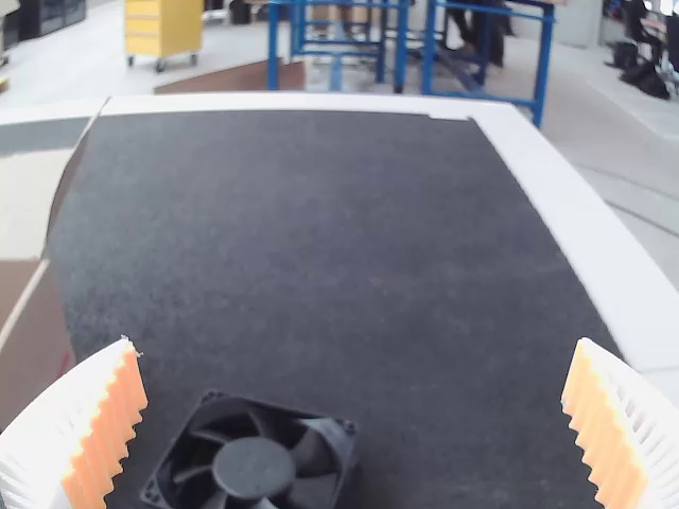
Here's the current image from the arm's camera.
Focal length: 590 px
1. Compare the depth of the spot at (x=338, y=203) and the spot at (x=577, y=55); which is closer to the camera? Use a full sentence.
In this photo, of the spot at (x=338, y=203) and the spot at (x=577, y=55), the one closer to the camera is the spot at (x=338, y=203).
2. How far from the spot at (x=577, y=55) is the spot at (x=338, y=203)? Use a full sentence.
In the real scene, the spot at (x=338, y=203) and the spot at (x=577, y=55) are separated by 732.1 centimetres, point to point.
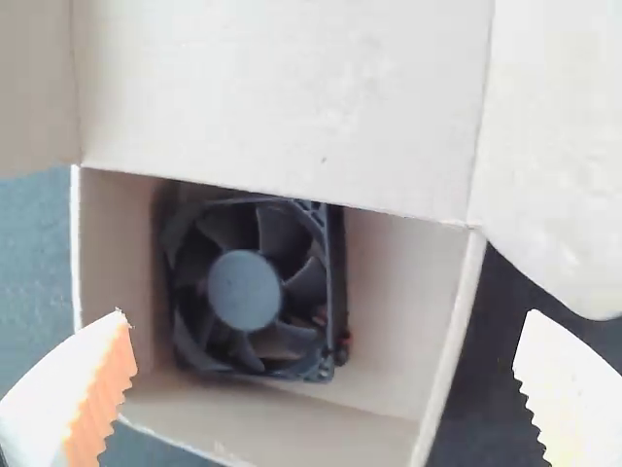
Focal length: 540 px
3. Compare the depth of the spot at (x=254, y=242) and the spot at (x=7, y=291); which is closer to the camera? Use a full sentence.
In this photo, of the spot at (x=254, y=242) and the spot at (x=7, y=291), the one closer to the camera is the spot at (x=254, y=242).
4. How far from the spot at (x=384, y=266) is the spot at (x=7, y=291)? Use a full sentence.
In the real scene, the spot at (x=7, y=291) and the spot at (x=384, y=266) are separated by 30.7 centimetres, point to point.
